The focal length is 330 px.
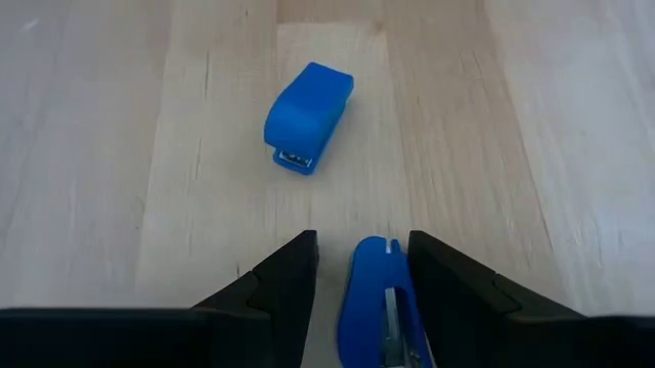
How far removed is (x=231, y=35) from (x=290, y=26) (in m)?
0.025

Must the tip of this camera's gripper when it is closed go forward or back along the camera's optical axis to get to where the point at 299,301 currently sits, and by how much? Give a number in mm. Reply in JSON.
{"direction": "back", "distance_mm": 32}

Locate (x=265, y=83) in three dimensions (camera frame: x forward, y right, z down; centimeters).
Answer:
(13.4, -2.6, -4.2)

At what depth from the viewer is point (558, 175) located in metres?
0.120

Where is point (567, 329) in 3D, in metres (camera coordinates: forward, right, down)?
(0.043, 0.031, 0.019)

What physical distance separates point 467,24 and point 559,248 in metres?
0.099

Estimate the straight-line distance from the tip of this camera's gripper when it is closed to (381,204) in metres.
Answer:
0.017

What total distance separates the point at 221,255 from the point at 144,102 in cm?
7.0

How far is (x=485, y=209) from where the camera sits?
116 mm

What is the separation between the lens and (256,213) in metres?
0.116

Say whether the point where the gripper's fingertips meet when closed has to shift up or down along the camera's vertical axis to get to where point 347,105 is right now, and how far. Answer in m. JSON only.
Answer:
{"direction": "up", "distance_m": 0.051}

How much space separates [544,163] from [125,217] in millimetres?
153

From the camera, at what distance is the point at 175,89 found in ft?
0.436

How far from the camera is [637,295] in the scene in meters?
0.106

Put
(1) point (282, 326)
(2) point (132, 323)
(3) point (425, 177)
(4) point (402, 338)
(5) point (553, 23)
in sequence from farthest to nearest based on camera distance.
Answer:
(5) point (553, 23) → (3) point (425, 177) → (4) point (402, 338) → (1) point (282, 326) → (2) point (132, 323)

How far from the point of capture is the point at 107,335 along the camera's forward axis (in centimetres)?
3.6

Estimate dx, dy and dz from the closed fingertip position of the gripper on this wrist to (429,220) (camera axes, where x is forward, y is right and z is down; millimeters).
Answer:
(5, 24, -8)

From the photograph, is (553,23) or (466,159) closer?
(466,159)

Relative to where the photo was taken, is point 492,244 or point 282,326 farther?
point 492,244

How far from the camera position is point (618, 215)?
115 mm

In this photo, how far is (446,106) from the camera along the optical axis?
130 millimetres

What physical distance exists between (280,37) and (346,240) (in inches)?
3.59

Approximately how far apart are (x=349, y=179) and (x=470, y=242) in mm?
47

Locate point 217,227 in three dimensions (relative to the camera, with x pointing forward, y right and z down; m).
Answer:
(0.114, -0.039, 0.014)

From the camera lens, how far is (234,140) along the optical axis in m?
0.125

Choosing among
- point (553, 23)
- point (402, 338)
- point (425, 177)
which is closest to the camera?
point (402, 338)

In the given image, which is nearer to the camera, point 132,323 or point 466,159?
point 132,323
